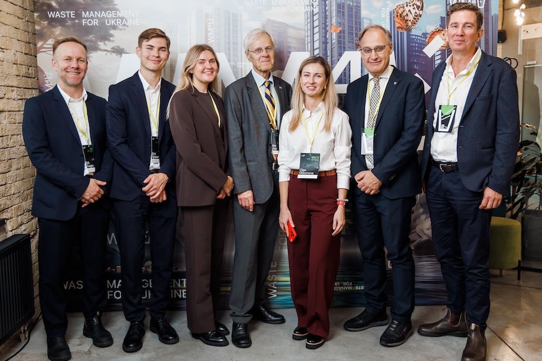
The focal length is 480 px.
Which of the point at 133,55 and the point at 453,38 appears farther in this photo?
the point at 133,55

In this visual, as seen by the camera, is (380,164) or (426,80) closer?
(380,164)

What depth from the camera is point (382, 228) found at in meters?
3.38

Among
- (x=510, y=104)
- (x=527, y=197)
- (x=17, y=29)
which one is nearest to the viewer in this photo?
(x=510, y=104)

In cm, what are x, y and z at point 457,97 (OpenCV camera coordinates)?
(117, -52, 302)

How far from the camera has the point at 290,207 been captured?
317 centimetres

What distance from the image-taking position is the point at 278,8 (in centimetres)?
378

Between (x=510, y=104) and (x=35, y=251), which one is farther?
(x=35, y=251)

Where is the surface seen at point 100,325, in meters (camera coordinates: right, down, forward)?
(-1.19, 1.02, 3.36)

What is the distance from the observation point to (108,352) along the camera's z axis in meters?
3.19

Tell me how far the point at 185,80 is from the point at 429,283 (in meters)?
2.57

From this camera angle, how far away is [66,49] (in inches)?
123

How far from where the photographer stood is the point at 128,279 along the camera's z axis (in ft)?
10.8

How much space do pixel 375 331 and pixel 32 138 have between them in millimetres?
2677

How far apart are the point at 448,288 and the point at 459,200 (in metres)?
0.71

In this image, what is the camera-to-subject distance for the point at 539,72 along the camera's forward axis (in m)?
6.27

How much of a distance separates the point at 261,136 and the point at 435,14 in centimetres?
182

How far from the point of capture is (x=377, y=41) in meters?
3.15

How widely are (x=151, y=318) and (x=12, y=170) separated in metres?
1.44

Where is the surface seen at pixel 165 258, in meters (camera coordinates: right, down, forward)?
(-0.75, 0.55, 3.40)

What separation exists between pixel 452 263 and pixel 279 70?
193 cm

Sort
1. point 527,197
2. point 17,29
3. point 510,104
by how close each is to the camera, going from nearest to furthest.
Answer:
point 510,104 → point 17,29 → point 527,197

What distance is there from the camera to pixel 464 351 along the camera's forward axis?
3037 millimetres
